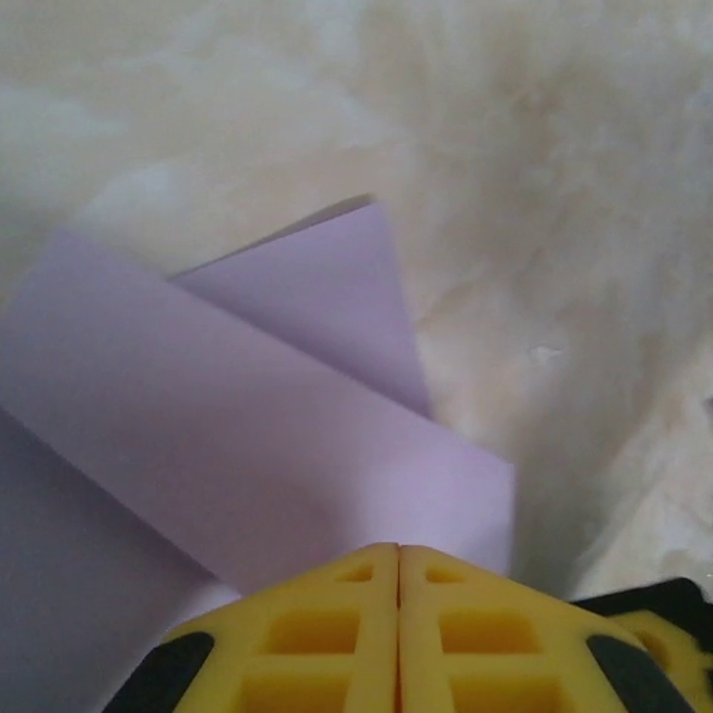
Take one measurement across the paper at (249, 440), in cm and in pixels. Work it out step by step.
True span ≈ 3.5 cm
Opposite edges: (189, 554), (298, 351)
Span in the image = sqrt((298 - 189)^2 + (554 - 351)^2) = 230 px
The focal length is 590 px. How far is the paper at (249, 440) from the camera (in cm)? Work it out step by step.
Distance from the camera = focal length * true span / span in the image = 590 * 3.5 / 230 = 9.0 cm
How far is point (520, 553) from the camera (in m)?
0.170
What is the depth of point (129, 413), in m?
0.079
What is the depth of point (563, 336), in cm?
17.9
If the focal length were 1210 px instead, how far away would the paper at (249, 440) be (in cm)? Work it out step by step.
Distance from the camera = focal length * true span / span in the image = 1210 * 3.5 / 230 = 18.4 cm
